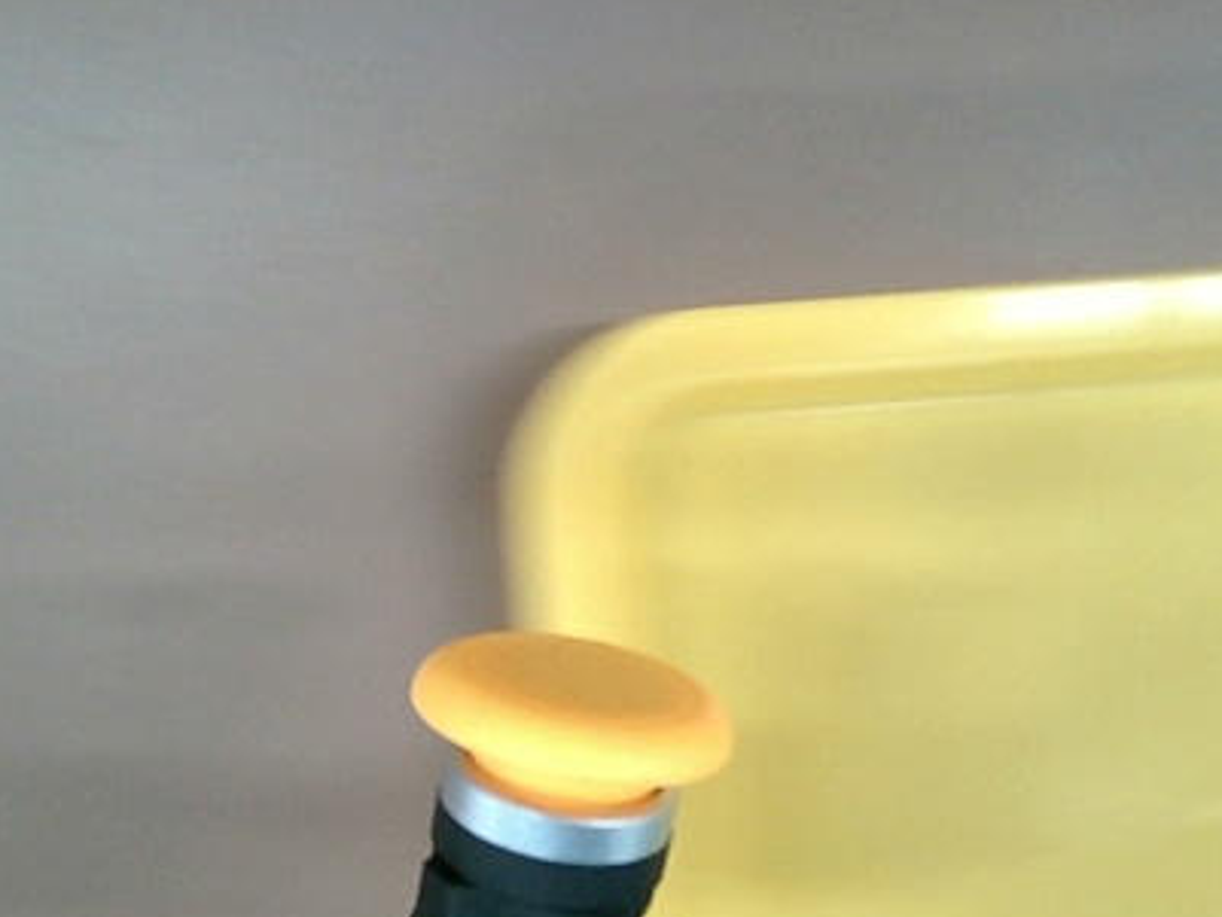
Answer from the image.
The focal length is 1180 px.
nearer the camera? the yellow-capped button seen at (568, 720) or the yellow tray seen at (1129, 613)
The yellow-capped button

